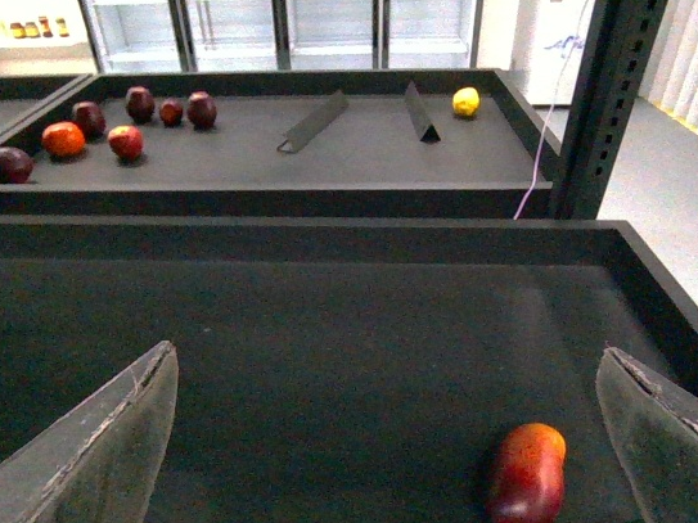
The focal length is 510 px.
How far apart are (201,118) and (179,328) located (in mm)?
746

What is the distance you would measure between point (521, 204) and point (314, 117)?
0.619 m

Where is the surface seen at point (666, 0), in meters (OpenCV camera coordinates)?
(0.391, -0.322, 0.620)

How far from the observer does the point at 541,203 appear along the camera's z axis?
0.872 m

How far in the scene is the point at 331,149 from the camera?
1170 mm

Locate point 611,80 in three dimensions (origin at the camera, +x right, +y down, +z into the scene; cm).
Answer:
(35.2, -24.4, 67.9)

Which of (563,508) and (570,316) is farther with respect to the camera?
(570,316)

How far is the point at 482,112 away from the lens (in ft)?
4.531

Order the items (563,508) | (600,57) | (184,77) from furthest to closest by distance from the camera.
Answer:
1. (184,77)
2. (600,57)
3. (563,508)

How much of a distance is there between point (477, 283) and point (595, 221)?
8.48 inches

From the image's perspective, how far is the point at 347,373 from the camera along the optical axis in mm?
637

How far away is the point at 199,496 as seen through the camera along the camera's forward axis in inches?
19.81

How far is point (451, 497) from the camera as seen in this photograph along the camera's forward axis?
1.631ft

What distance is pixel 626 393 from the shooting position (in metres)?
0.092

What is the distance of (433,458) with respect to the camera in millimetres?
536

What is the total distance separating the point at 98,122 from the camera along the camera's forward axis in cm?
124.9

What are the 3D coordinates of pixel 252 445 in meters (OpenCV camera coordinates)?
(-0.104, 0.197, 0.553)

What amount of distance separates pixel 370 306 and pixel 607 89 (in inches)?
17.39

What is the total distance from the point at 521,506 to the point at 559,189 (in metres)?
0.533

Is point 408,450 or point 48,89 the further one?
point 48,89

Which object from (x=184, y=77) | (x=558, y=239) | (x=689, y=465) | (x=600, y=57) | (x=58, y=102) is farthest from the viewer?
(x=184, y=77)

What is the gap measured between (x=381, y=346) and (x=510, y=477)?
248 mm

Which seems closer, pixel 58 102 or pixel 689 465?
pixel 689 465
